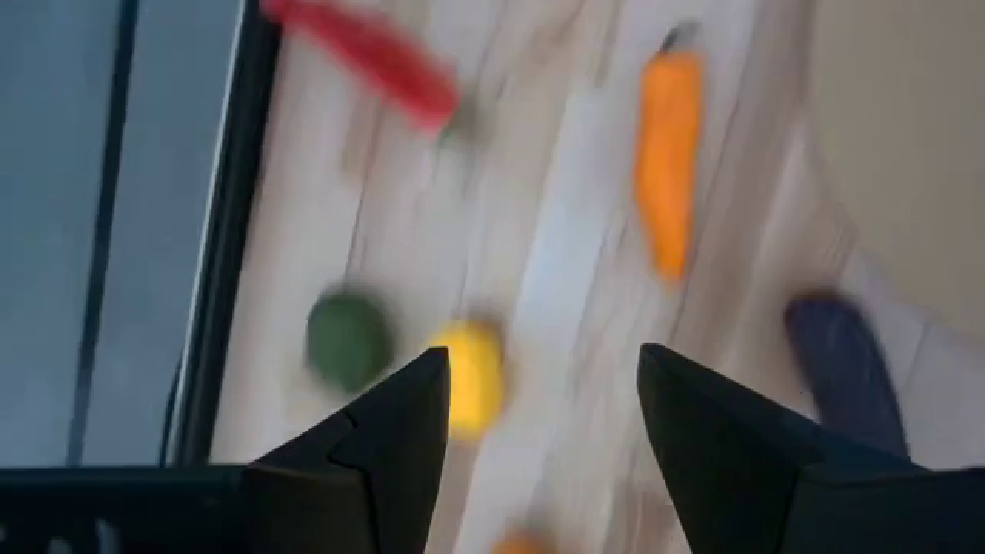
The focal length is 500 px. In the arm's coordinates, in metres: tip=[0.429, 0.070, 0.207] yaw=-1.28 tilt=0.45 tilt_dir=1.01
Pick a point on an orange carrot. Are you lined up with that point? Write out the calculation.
Orange carrot: at (671, 74)
Going straight down, the gripper lands at: (617, 307)
Offset right in the picture ~ 0.032 m
Offset up in the picture ~ 0.127 m
Picture right, in the arm's axes = (cos(yaw), sin(yaw)) = (cos(-1.28), sin(-1.28)) = (0.287, -0.958)
Picture up, in the arm's axes = (-sin(yaw), cos(yaw)) = (0.958, 0.287)
Move = offset right * picture right + offset up * picture up = 0.032 * (0.287, -0.958) + 0.127 * (0.958, 0.287) = (0.131, 0.006) m
Target = tip + move = (0.429, 0.070) + (0.131, 0.006) = (0.560, 0.076) m
Distance to move = sqrt(0.131**2 + 0.006**2) = 0.131 m
Lined up (within 0.02 m)? 0.131 >= 0.02, so no
